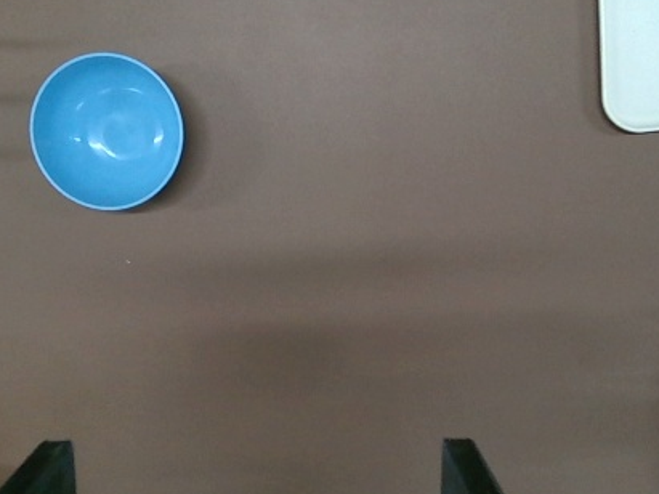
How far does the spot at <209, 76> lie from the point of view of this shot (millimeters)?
559
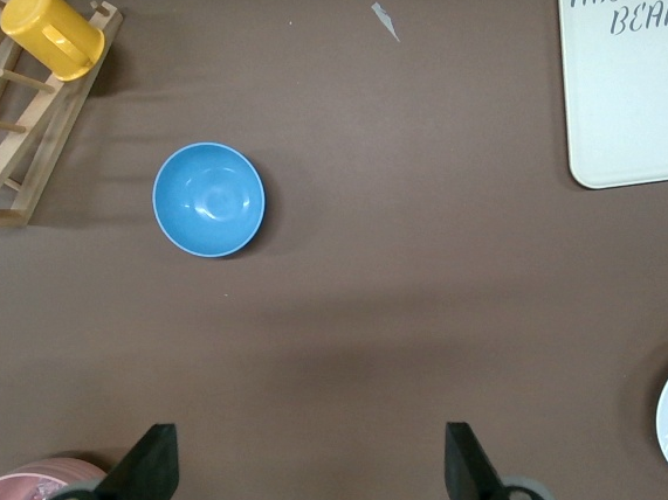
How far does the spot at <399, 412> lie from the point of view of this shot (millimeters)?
594
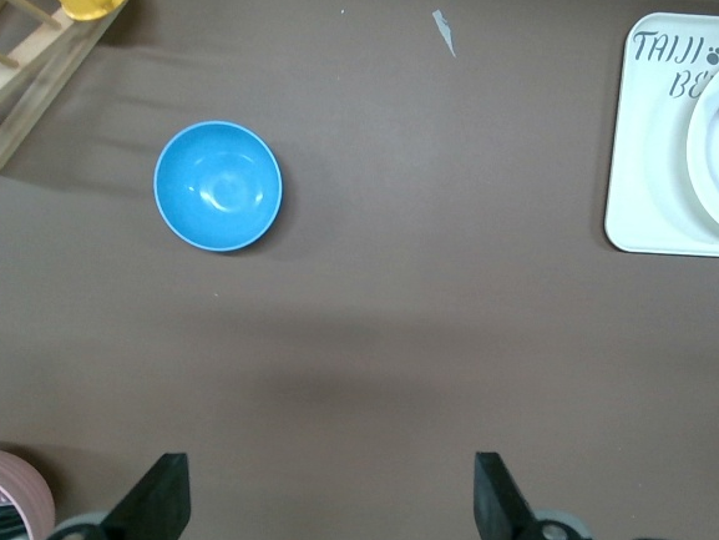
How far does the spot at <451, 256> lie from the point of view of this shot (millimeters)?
564
